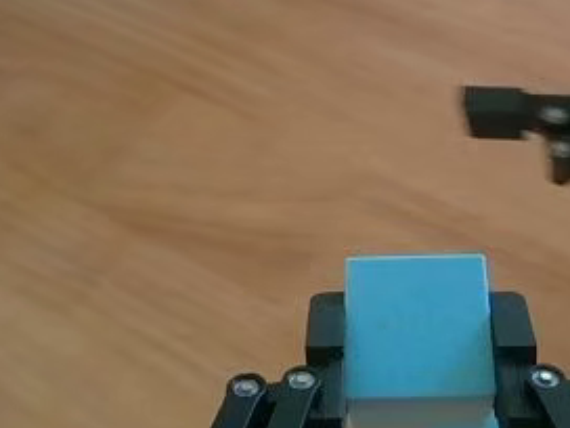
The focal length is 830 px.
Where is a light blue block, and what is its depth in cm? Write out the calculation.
Pixel: (415, 309)
Endpoints: (346, 341), (489, 341)
Apparent size = 489 - 346 = 143 px
Real size: about 2.7 cm
Depth = focal length * real size / apparent size = 830 * 2.7 / 143 = 15.7 cm
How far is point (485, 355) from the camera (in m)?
0.155
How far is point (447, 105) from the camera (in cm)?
39.2
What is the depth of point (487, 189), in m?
0.359
